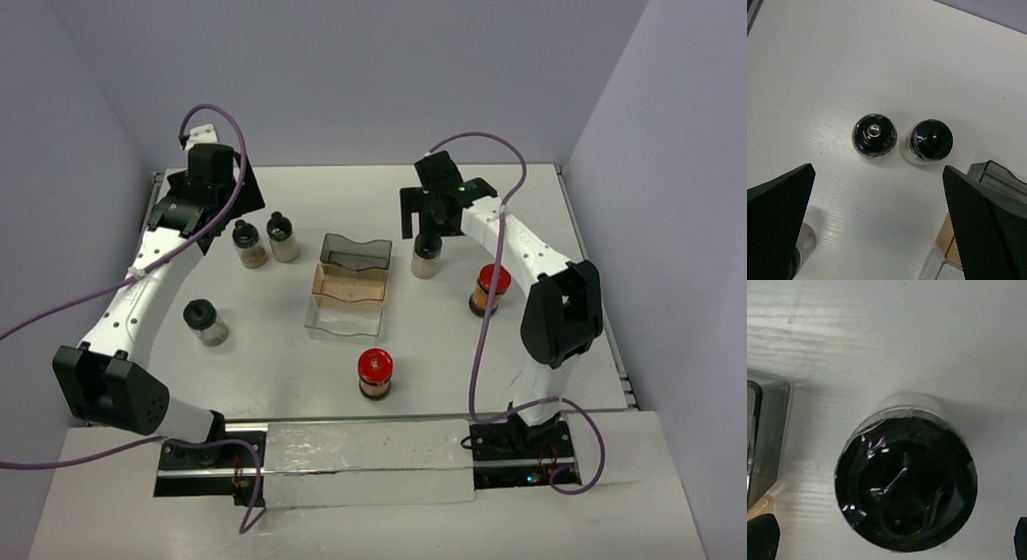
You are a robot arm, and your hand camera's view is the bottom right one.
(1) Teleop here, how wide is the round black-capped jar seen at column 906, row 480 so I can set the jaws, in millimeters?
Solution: 60 mm
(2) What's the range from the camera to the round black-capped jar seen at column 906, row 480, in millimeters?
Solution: 168 mm
